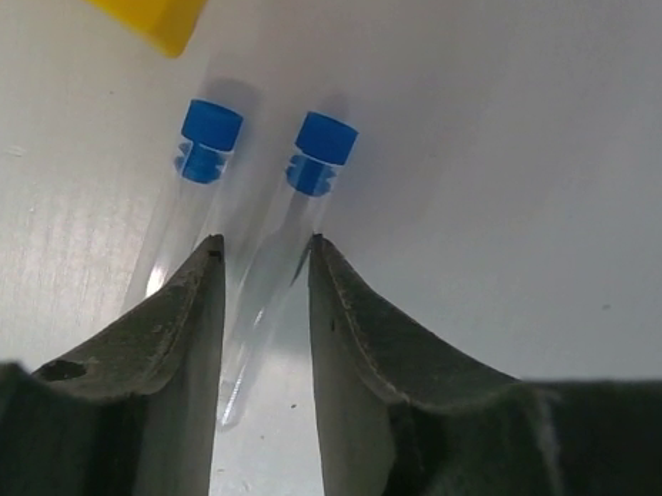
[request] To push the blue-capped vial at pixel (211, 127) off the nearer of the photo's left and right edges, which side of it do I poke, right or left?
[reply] right
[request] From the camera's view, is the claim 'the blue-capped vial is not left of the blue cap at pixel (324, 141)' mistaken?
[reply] yes
